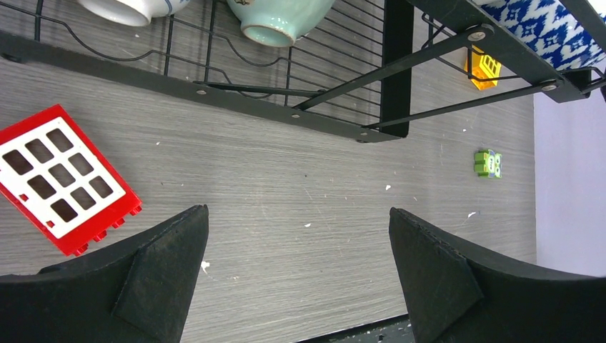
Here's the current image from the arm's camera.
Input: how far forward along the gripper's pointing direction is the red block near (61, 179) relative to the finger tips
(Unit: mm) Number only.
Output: 59
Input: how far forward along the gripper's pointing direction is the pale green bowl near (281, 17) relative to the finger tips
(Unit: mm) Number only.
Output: 197
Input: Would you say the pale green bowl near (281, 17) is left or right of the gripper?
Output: left
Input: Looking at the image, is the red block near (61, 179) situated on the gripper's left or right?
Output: left
